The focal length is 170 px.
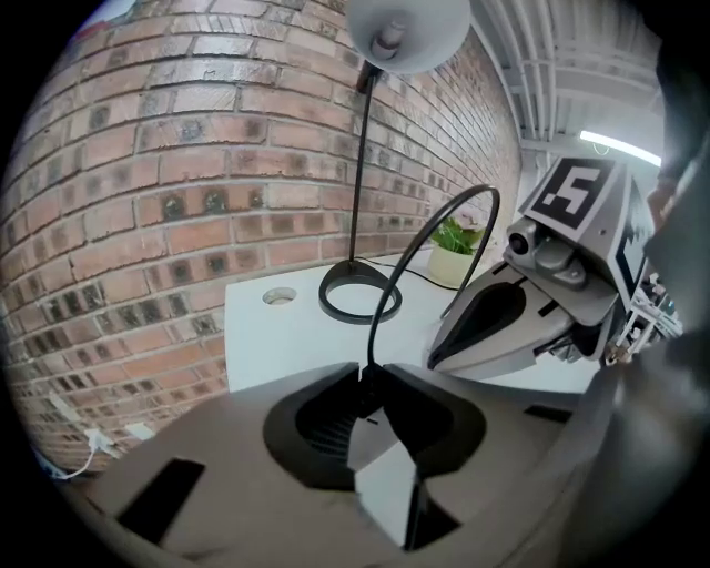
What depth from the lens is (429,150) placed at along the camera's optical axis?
0.489 m

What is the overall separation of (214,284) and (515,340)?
42.5 centimetres

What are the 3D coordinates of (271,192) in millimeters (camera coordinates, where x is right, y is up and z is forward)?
(-182, 163, 270)

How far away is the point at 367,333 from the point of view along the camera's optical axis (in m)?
0.214

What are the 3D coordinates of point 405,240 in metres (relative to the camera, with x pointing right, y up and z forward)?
(0.135, 0.140, 0.587)

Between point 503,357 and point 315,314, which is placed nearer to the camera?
point 503,357

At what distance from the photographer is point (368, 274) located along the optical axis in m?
0.344

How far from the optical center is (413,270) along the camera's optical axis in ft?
1.464

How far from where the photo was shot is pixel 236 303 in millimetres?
229

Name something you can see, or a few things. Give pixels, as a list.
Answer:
- black cord [419,234]

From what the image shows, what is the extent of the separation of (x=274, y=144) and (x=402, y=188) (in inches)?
14.65

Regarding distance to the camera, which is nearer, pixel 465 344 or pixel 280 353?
pixel 465 344

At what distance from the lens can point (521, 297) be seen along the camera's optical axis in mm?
92

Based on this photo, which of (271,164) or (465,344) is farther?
(271,164)

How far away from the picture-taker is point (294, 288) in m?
0.293

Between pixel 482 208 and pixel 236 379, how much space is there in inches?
58.11

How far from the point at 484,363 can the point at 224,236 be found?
1.283ft

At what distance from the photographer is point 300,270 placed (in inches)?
14.63
